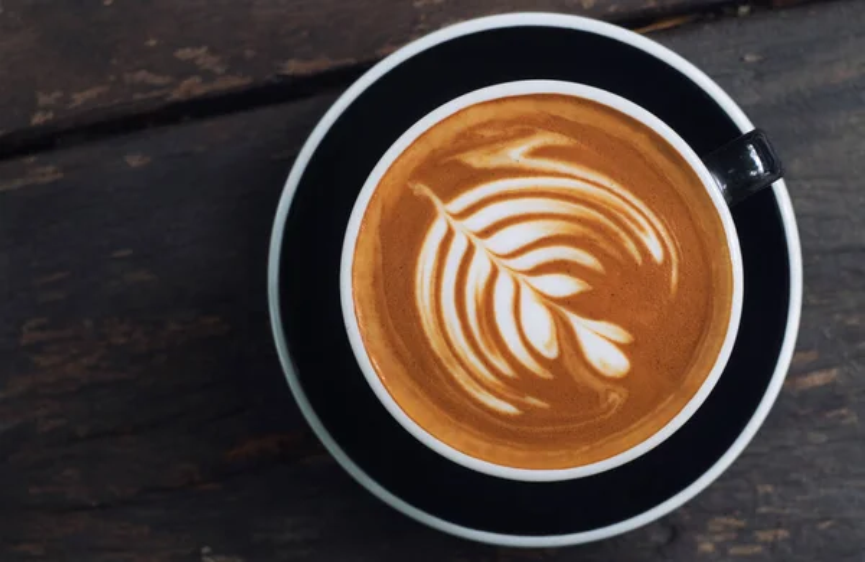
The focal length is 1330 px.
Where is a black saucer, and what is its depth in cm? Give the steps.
Position in the image: (330, 343)
Edge pixels: (413, 45), (624, 529)
Span in the image = √((624 - 413)² + (529 - 45)²) = 528 px
Real span ≈ 14.8 cm
Distance = focal length × real span / span in the image = 1330 × 14.8 / 528 = 37.3 cm
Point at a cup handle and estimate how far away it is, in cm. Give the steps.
Position in the image: (744, 166)
Edge pixels: (715, 182), (773, 149)
Span in the image = √((773 - 715)² + (182 - 149)²) = 67 px
Real span ≈ 1.7 cm
Distance = focal length × real span / span in the image = 1330 × 1.7 / 67 = 33.7 cm
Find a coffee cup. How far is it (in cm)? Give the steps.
Position in the image: (548, 275)
Edge pixels: (362, 371), (773, 159)
Span in the image = √((773 - 362)² + (371 - 159)²) = 462 px
Real span ≈ 12.3 cm
Distance = focal length × real span / span in the image = 1330 × 12.3 / 462 = 35.4 cm
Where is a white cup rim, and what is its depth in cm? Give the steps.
Position in the image: (505, 94)
Edge pixels: (522, 480), (554, 82)
Span in the image = √((554 - 522)² + (480 - 82)²) = 399 px
Real span ≈ 10.5 cm
Distance = focal length × real span / span in the image = 1330 × 10.5 / 399 = 35.0 cm
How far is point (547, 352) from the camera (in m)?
0.353
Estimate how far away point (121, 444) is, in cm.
40.0
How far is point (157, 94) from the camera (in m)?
0.399
